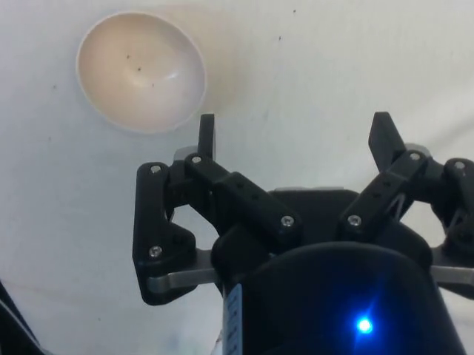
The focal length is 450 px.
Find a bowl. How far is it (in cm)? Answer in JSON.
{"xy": [141, 68], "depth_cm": 46.7}
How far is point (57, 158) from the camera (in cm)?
54.5
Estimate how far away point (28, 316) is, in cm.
74.3
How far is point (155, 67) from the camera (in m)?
0.47
